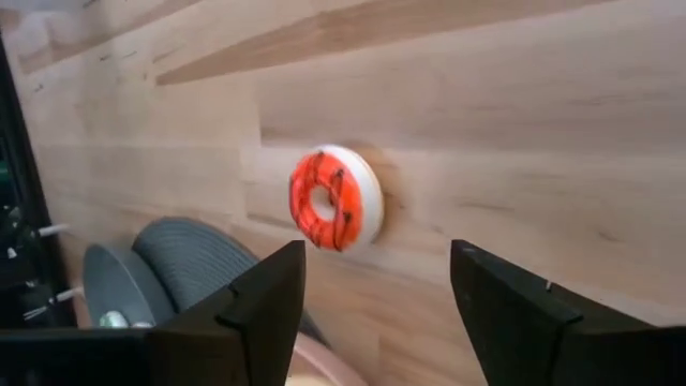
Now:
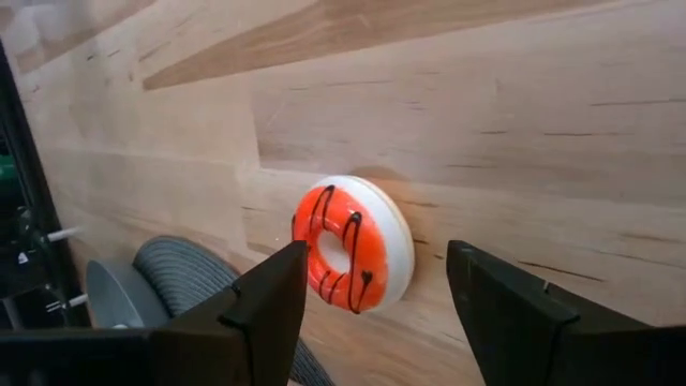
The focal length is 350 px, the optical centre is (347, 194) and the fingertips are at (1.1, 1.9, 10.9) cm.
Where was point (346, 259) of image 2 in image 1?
[331, 210]
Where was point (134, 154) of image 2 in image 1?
[140, 146]
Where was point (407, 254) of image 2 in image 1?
[379, 202]
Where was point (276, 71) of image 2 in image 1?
[279, 69]
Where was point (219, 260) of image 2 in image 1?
[220, 233]
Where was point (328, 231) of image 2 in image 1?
[318, 185]
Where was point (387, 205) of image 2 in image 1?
[364, 165]
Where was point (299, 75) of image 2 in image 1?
[297, 72]
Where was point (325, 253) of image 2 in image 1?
[315, 205]
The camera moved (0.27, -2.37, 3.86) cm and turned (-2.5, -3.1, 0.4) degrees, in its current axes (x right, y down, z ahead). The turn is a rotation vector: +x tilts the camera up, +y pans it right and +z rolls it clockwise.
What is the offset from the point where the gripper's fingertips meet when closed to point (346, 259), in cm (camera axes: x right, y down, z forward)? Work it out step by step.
In image 1: (331, 210)
Lens distortion: small
Without the rotation = (331, 210) rotated by (2.5, 3.1, -0.4) degrees = (350, 195)
Disparity in y = 195 - 259 = -64 px
Pixels from centre = 195 - 194 = 1 px
Depth = (focal length * move down - pixels from centre * move ahead) / disparity = (350 * (-2.37) - 1 * 3.86) / (-64) = (-829.5 - 3.86) / (-64) = -833.36 / (-64) = 13.0 cm
Right of the camera = (x - centre x) * depth / focal length = (346 - 347) * 13.0 / 350 = 0.0 cm
Down from the camera = (y - centre y) * depth / focal length = (259 - 194) * 13.0 / 350 = 2.4 cm
Offset = (right, down, depth) - fingertips = (0.0, 2.4, 13.0) - (1.1, 1.9, 10.9) = (-1.1, 0.5, 2.1) cm
Is that point where the fingertips would close? no
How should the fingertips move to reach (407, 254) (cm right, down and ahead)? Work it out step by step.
In image 1: (379, 202)
Lens distortion: small
Without the rotation = (379, 202) rotated by (2.5, 3.1, -0.4) degrees = (398, 186)
Disparity in y = 186 - 254 = -68 px
Pixels from centre = 186 - 194 = -8 px
Depth = (focal length * move down - pixels from centre * move ahead) / disparity = (350 * (-2.37) - (-8) * 3.86) / (-68) = (-829.5 - (-30.88)) / (-68) = -798.62 / (-68) = 11.7 cm
Right of the camera = (x - centre x) * depth / focal length = (407 - 347) * 11.7 / 350 = 2.0 cm
Down from the camera = (y - centre y) * depth / focal length = (254 - 194) * 11.7 / 350 = 2.0 cm
Offset = (right, down, depth) - fingertips = (2.0, 2.0, 11.7) - (1.1, 1.9, 10.9) = (0.9, 0.1, 0.8) cm
Is that point where the fingertips would close? maybe
